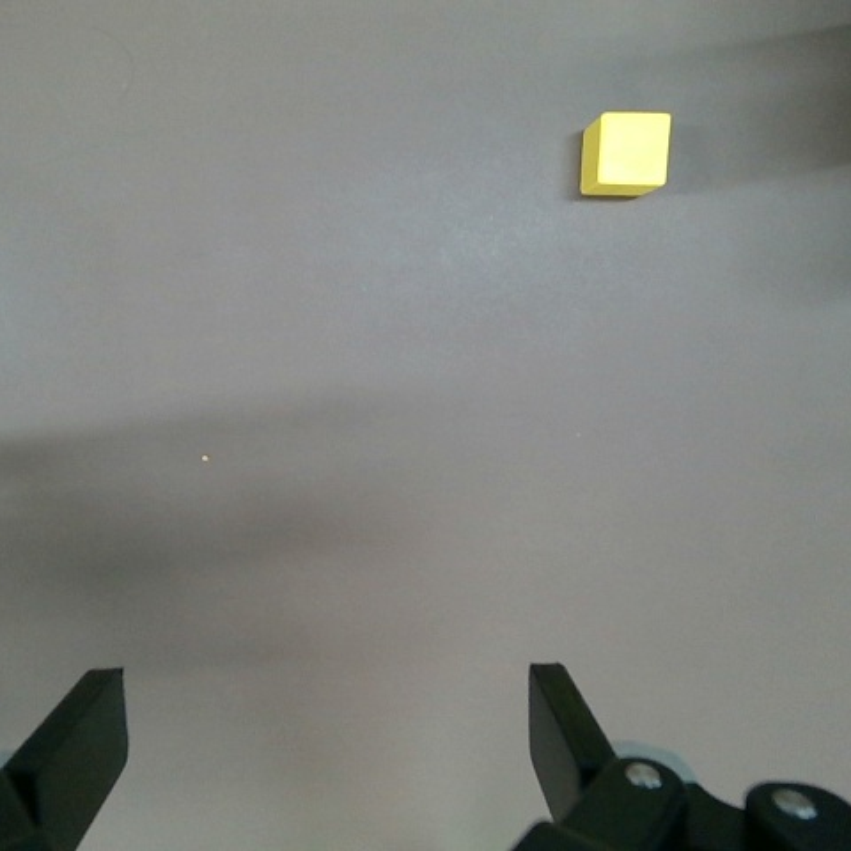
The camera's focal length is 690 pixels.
**Question:** What's the z-distance of the yellow block from the camera? A rough figure will do.
**Answer:** The yellow block sits about 486 millimetres away.

**Question:** Teleop here, how wide is the yellow block so I can set the jaws? A rough figure will do.
**Answer:** I'd put it at 58 millimetres.

